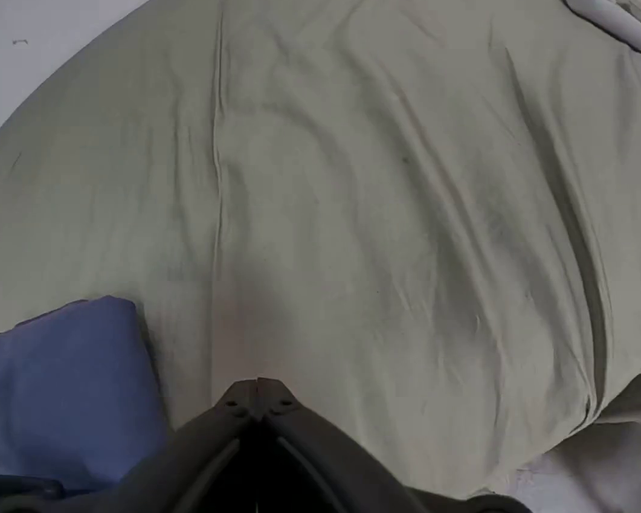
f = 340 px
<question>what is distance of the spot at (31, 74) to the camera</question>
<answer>About 70.3 cm</answer>
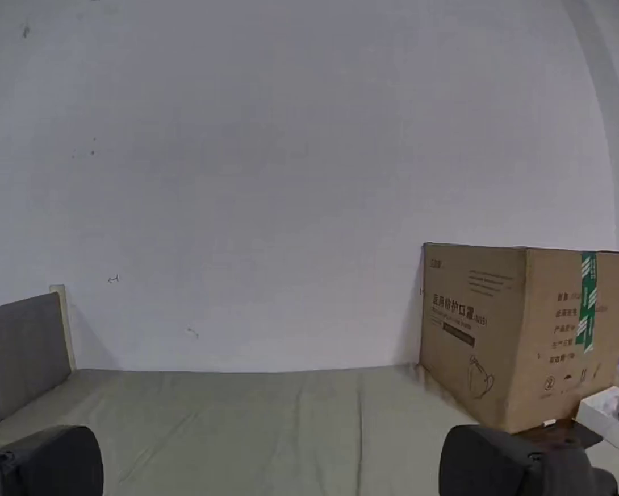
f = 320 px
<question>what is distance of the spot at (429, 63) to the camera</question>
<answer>About 123.9 cm</answer>
